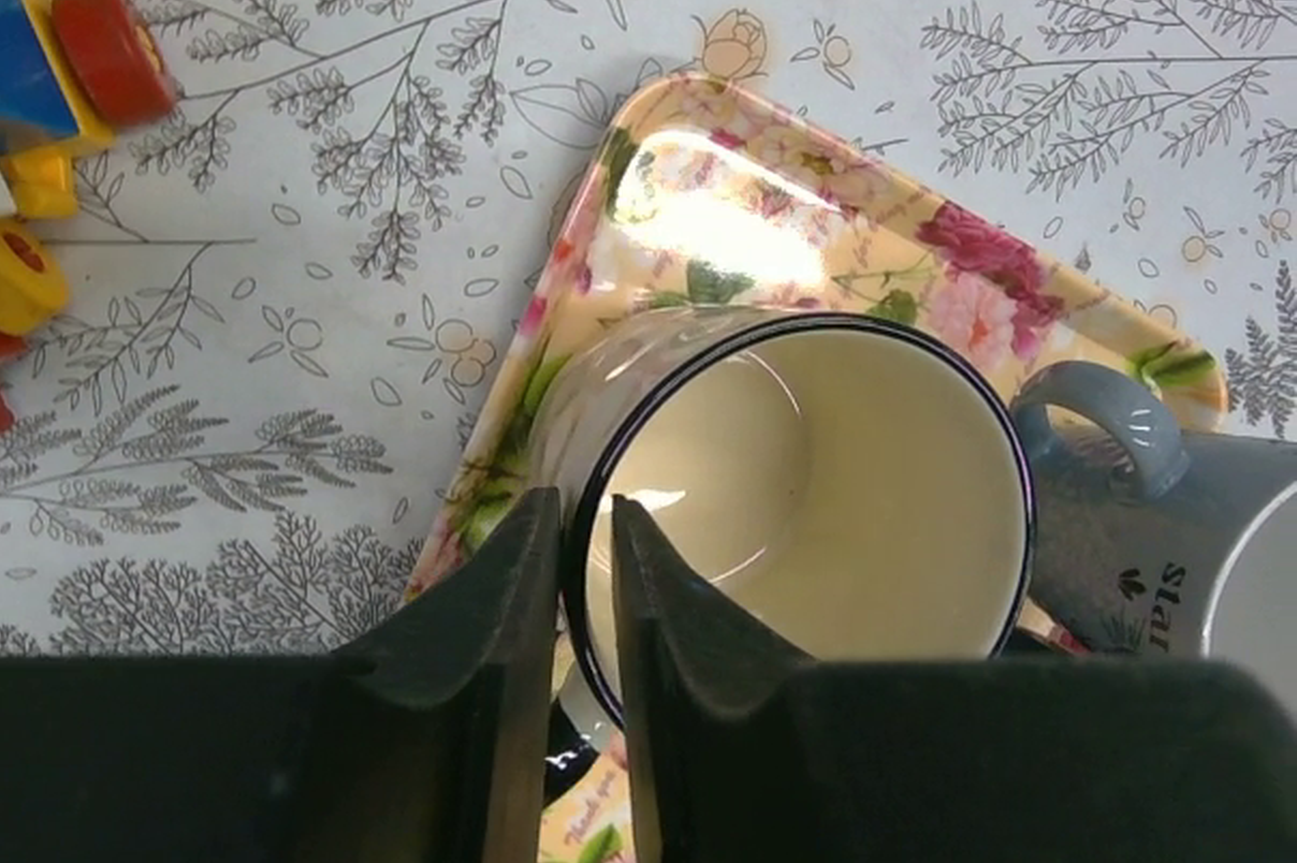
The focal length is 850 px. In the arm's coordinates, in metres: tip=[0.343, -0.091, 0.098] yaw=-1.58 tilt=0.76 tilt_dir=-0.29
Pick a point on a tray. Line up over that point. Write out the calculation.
Tray: pixel (784, 168)
Where the gripper would land: (523, 446)
Error right in the image ≈ 0.071 m
Error up in the image ≈ 0.071 m
Image right, in the arm's axes = (cos(yaw), sin(yaw)) = (cos(-1.58), sin(-1.58)) = (-0.009, -1.000)
Image up, in the arm's axes = (-sin(yaw), cos(yaw)) = (1.000, -0.009)
Move = error right · image right + error up · image up = 0.071 · (-0.009, -1.000) + 0.071 · (1.000, -0.009) = (0.070, -0.072) m
Target = tip + move = (0.343, -0.091) + (0.070, -0.072) = (0.413, -0.163) m
Length of the move = √(0.070² + (-0.072)²) = 0.100 m
Lined up before the move (within 0.02 m)? 0.100 ≥ 0.02, so no
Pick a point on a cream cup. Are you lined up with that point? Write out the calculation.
Cream cup: pixel (844, 469)
Where the gripper would land: (523, 446)
Error right in the image ≈ 0.071 m
Error up in the image ≈ -0.002 m
Image right, in the arm's axes = (cos(yaw), sin(yaw)) = (cos(-1.58), sin(-1.58)) = (-0.009, -1.000)
Image up, in the arm's axes = (-sin(yaw), cos(yaw)) = (1.000, -0.009)
Move = error right · image right + error up · image up = 0.071 · (-0.009, -1.000) + (-0.002) · (1.000, -0.009) = (-0.003, -0.071) m
Target = tip + move = (0.343, -0.091) + (-0.003, -0.071) = (0.340, -0.162) m
Length of the move = √((-0.003)² + (-0.071)²) = 0.071 m
Lined up (within 0.02 m)? 0.071 ≥ 0.02, so no
